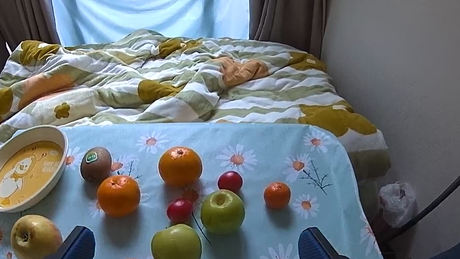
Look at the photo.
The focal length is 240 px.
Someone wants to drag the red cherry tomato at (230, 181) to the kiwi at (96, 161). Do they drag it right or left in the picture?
left

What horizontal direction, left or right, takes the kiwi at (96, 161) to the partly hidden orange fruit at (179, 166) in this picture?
right

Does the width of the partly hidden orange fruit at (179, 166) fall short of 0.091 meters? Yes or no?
yes

